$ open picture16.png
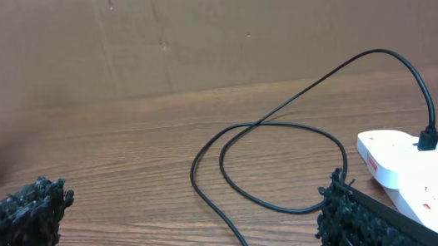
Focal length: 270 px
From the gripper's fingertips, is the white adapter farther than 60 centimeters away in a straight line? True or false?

false

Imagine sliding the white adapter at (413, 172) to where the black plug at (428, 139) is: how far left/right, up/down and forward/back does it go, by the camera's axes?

1.7 centimeters to the right, then 3.2 centimeters up, then 0.2 centimeters forward

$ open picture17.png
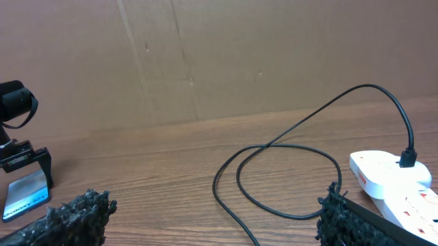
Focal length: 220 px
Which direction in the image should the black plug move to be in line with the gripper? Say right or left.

left

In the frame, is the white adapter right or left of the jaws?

right

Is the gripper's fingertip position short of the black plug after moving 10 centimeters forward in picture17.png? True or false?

true

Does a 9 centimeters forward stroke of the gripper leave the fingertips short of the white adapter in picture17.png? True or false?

true

